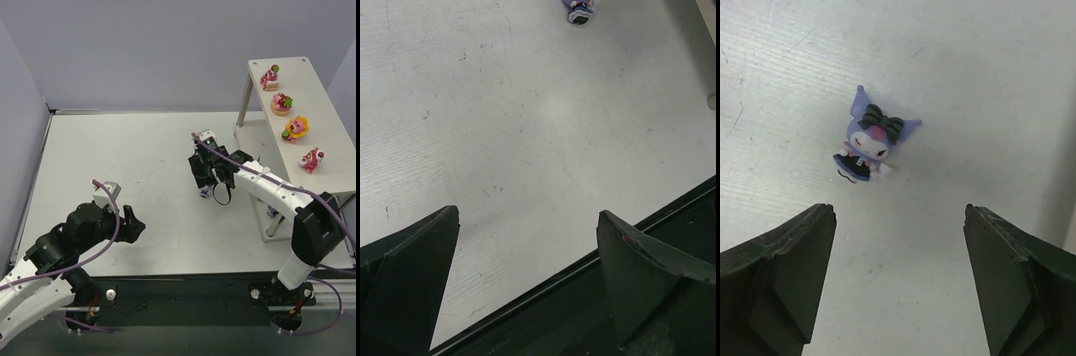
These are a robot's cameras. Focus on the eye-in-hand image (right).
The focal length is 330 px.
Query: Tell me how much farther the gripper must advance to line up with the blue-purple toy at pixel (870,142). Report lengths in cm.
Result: 7.5
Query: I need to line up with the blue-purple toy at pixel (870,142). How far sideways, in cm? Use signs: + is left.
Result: 1.8
